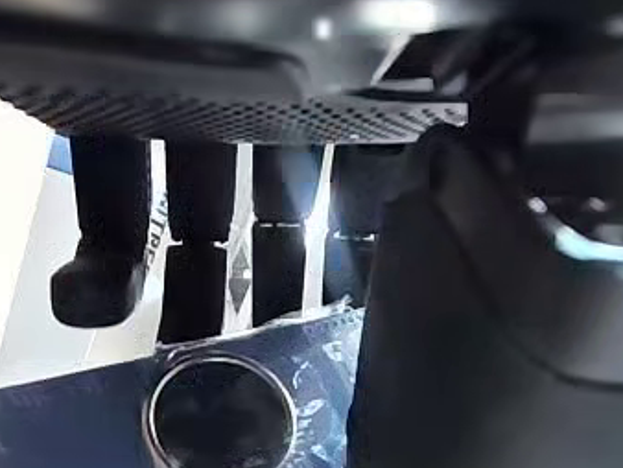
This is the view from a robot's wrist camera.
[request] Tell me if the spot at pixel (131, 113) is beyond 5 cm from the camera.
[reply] Yes.
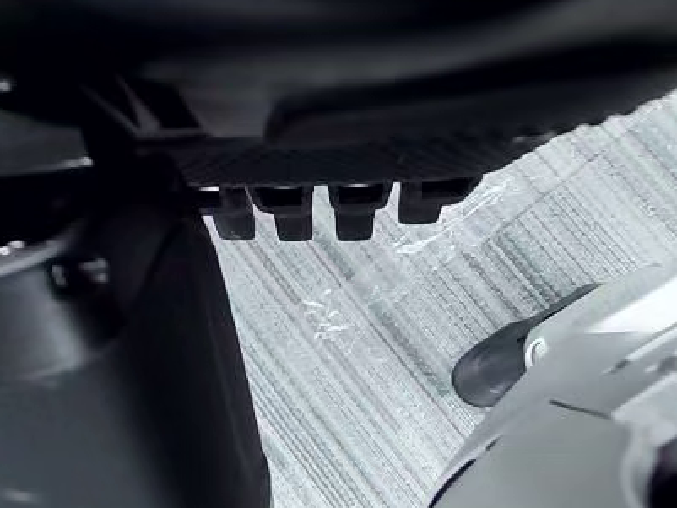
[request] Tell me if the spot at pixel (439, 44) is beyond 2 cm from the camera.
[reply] Yes.
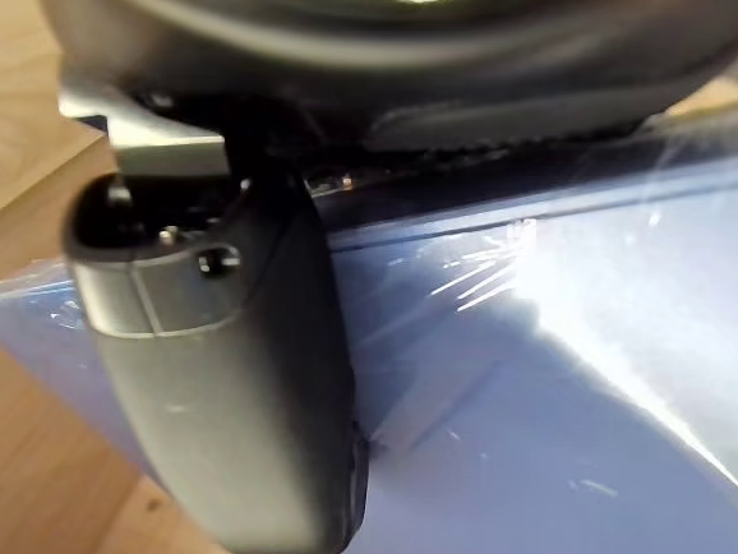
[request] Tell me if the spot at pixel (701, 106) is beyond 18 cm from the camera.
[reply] No.
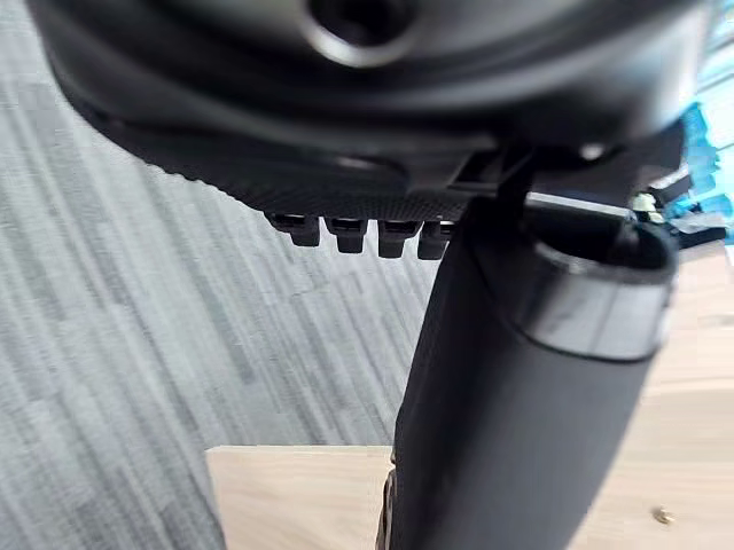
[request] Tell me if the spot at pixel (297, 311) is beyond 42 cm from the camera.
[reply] Yes.
